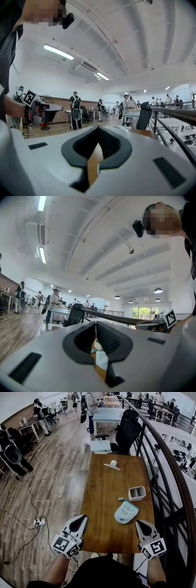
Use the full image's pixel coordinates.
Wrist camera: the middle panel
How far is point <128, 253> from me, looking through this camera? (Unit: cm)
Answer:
Approx. 224.9 cm.
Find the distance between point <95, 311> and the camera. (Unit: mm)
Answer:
Approx. 1133 mm.
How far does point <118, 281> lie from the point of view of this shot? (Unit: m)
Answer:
Approx. 4.650 m.
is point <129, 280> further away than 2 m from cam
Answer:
Yes.
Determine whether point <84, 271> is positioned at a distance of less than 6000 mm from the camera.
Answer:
Yes.
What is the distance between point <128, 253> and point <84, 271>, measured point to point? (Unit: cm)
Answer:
Approx. 297.8 cm.
